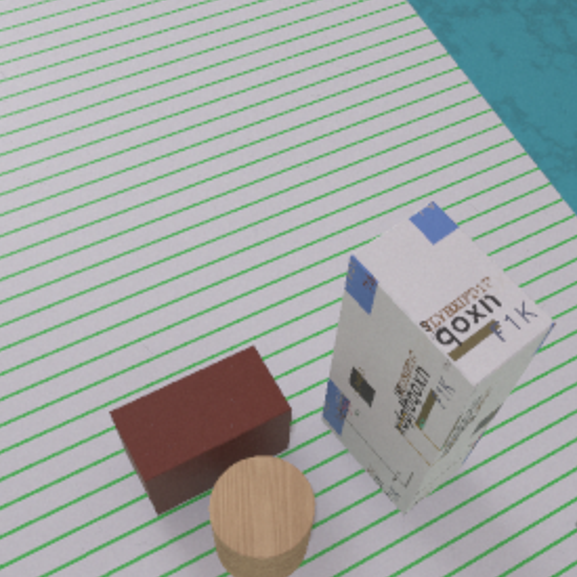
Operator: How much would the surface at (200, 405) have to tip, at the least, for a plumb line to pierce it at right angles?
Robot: 0 deg
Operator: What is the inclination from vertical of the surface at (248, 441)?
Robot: 1 deg
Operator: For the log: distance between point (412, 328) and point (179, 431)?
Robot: 0.145 meters
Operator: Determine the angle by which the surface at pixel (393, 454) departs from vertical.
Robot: 0 deg
